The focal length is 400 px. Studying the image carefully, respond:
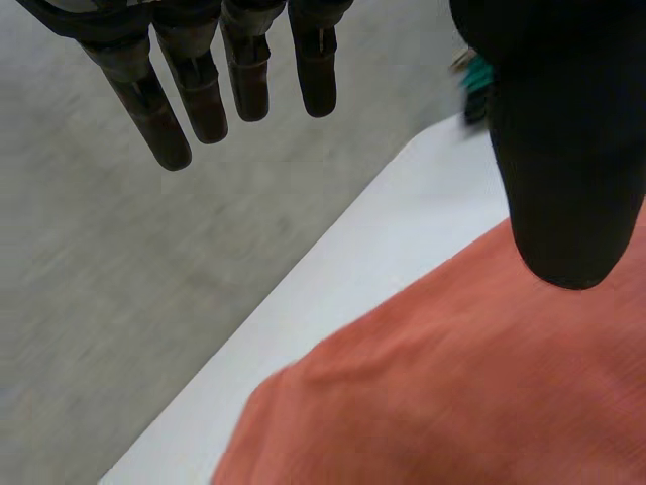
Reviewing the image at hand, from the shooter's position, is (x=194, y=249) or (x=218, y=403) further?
(x=194, y=249)

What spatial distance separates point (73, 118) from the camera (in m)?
0.576

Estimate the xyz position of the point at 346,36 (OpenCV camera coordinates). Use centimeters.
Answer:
(5.1, -47.2, 89.0)

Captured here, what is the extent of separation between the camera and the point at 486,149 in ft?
1.951

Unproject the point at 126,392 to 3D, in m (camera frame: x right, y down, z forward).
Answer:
(-0.290, 0.215, 0.577)

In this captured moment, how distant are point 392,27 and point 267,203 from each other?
1.923 ft

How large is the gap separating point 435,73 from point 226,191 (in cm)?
69.3

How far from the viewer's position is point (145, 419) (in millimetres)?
586

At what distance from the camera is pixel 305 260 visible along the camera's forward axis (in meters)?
0.742

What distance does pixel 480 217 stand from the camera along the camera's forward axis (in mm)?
445

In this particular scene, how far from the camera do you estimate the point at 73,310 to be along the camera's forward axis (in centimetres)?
55.2

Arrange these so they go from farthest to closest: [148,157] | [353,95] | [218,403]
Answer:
[353,95], [148,157], [218,403]

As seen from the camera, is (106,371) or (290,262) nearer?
(106,371)

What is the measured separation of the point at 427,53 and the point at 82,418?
1087mm

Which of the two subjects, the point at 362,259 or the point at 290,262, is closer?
the point at 362,259

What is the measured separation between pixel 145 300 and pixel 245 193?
9.75 inches

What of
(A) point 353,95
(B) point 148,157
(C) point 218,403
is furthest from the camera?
(A) point 353,95

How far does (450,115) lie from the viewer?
42.03 inches

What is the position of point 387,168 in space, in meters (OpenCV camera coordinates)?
(0.141, -0.174, 0.885)

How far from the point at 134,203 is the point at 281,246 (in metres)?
0.260

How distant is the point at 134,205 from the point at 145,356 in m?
0.231

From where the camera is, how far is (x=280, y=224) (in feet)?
2.453

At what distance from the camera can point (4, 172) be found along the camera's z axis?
20.68 inches
